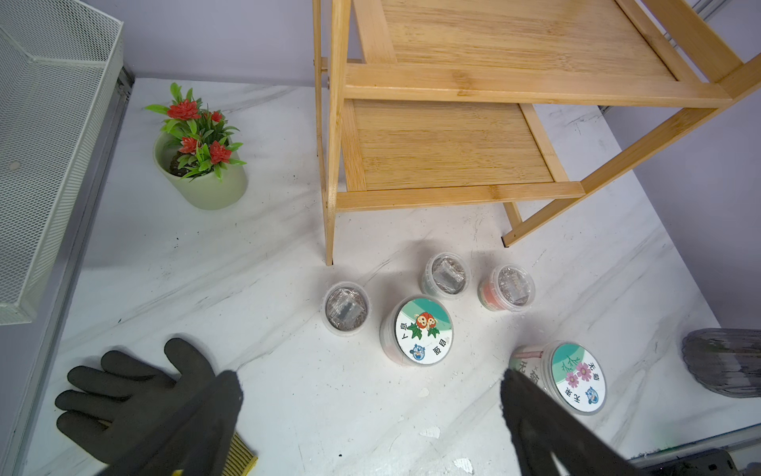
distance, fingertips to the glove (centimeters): 39.4
